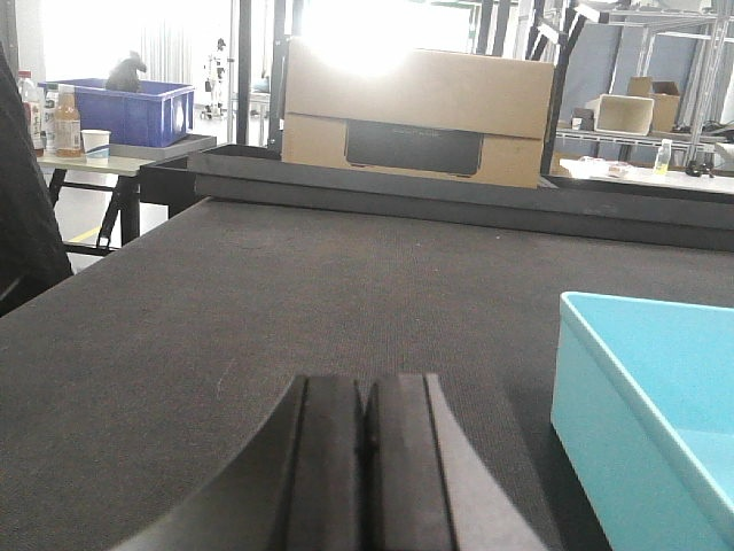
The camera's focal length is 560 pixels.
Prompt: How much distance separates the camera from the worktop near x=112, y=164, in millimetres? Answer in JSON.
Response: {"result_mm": 1621}

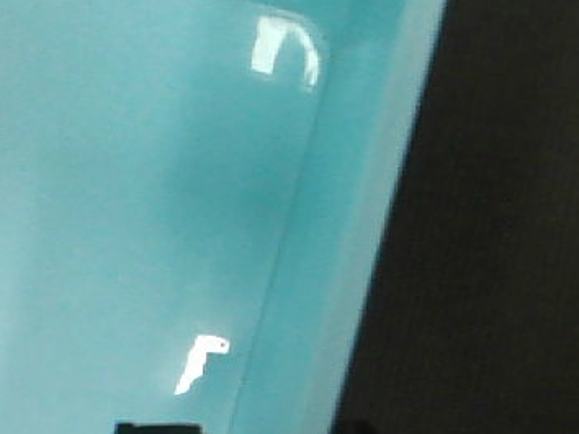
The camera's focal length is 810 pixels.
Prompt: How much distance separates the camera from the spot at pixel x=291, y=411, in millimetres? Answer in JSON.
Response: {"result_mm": 110}

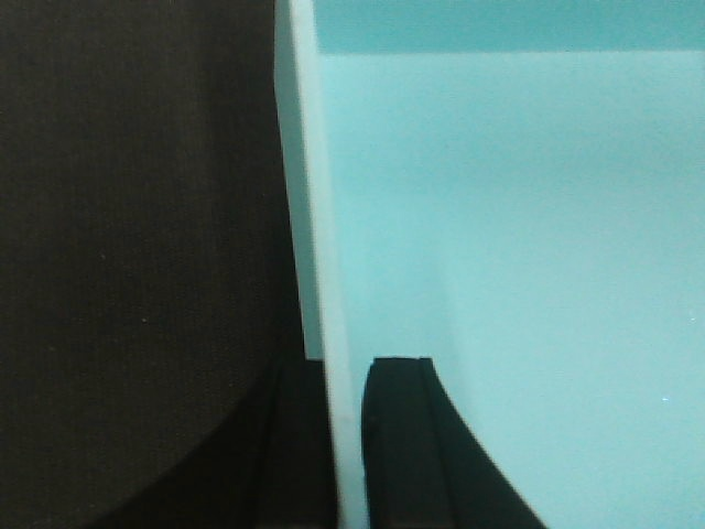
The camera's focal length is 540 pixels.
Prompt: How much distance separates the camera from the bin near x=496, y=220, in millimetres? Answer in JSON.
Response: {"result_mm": 209}

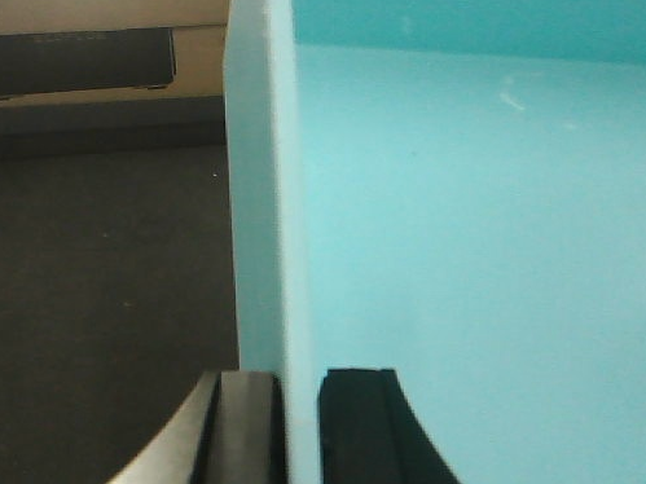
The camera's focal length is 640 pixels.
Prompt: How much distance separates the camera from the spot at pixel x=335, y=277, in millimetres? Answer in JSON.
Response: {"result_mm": 218}

